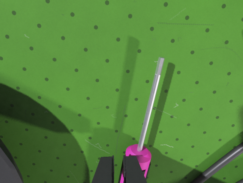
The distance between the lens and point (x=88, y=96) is 0.127 m.
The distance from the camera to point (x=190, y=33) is 0.111 m.
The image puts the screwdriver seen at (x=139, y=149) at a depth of 0.131 m.
